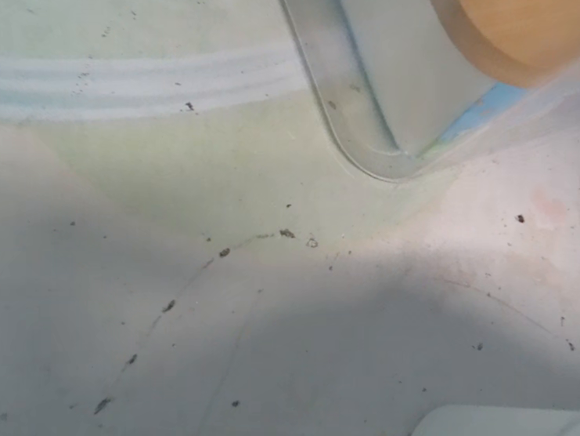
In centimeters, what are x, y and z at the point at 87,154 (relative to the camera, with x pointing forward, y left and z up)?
(16.2, 6.1, 1.8)

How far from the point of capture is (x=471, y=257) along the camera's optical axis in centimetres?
18.8

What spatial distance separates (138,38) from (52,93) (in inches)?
1.25

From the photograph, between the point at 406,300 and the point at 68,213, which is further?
the point at 406,300

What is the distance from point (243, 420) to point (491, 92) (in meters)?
0.111

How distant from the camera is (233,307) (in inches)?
6.39

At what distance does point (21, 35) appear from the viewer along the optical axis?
6.49 inches

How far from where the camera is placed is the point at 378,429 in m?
0.165

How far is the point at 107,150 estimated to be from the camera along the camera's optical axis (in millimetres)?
163

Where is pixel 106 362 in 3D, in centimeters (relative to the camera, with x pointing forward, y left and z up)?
(15.0, 5.1, -3.8)

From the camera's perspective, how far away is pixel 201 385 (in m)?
0.155

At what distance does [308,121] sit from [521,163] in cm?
8.8

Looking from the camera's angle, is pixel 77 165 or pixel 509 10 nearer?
pixel 509 10

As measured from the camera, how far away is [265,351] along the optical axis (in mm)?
162

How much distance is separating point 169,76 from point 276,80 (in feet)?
0.118

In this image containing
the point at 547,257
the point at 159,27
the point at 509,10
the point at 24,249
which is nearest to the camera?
the point at 509,10

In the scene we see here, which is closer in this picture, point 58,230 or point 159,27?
point 58,230

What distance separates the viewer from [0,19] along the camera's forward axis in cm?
16.4

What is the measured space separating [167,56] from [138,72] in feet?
0.035

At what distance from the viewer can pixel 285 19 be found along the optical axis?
19.0 cm

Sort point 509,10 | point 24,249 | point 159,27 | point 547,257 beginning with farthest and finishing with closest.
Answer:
point 547,257 → point 159,27 → point 24,249 → point 509,10

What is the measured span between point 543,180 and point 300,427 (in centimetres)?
13.0

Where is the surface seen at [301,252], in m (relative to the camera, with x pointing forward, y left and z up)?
(0.172, -0.004, -0.011)
